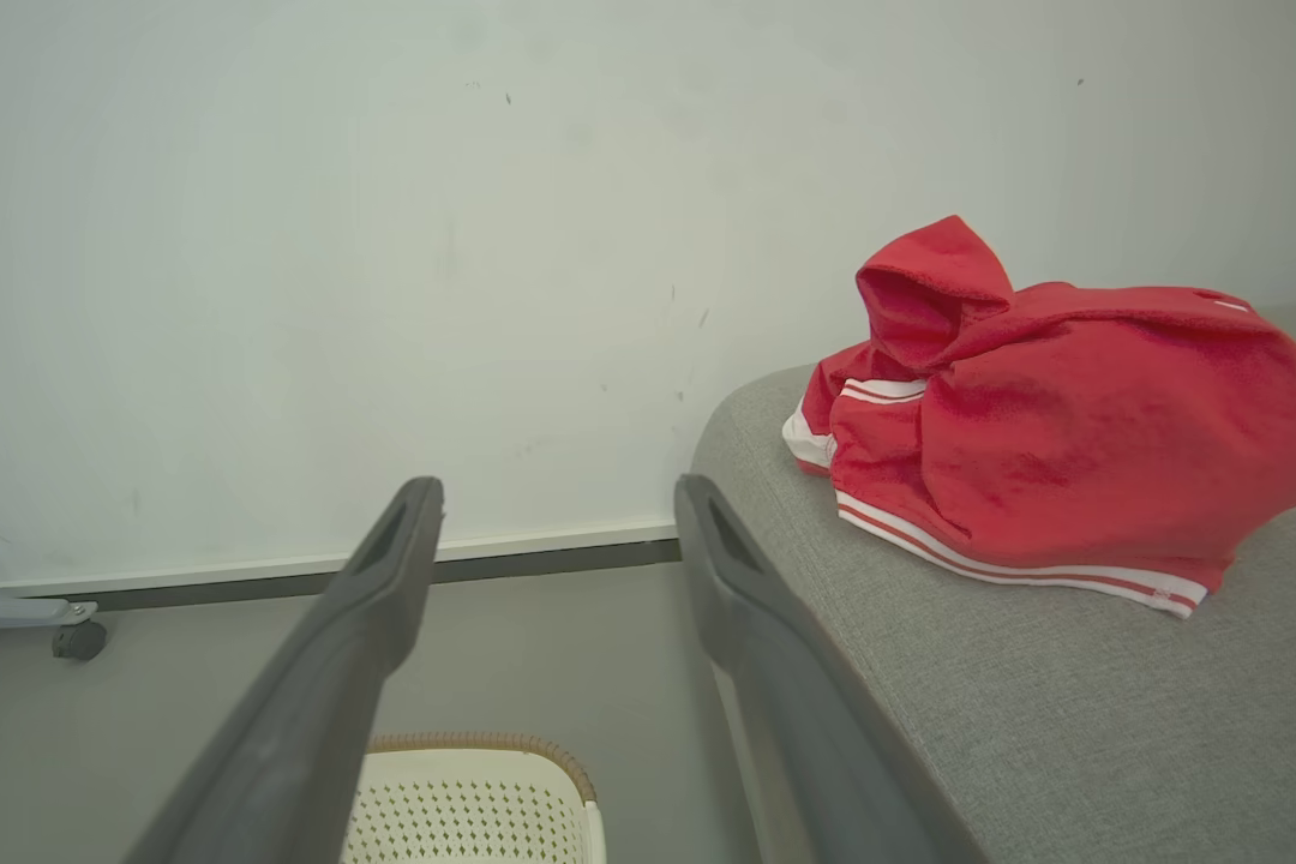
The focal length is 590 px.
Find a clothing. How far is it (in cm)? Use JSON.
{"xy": [1061, 433], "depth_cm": 25.5}
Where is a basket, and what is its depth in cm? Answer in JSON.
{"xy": [468, 796], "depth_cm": 50.2}
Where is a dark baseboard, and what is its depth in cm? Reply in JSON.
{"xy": [660, 550], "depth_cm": 82.2}
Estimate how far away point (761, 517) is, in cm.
41.3
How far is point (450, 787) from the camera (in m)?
0.500
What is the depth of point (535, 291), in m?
0.660
